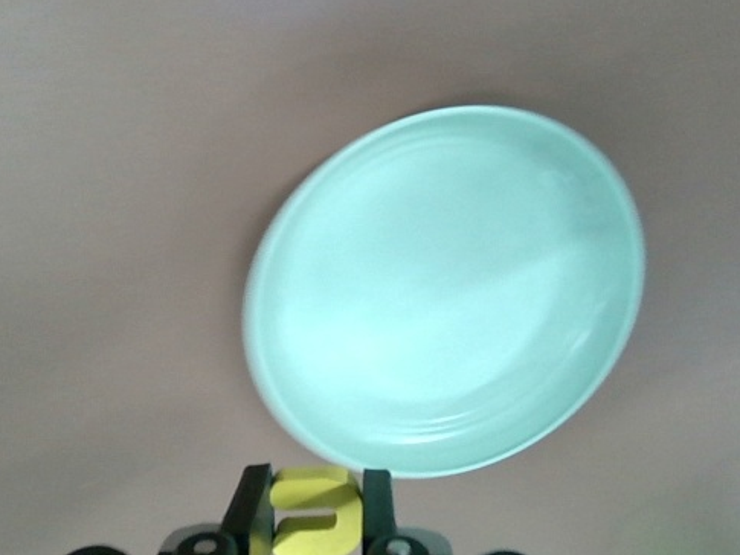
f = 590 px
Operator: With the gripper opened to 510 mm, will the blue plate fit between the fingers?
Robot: yep
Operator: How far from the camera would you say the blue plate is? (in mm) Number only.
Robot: 305
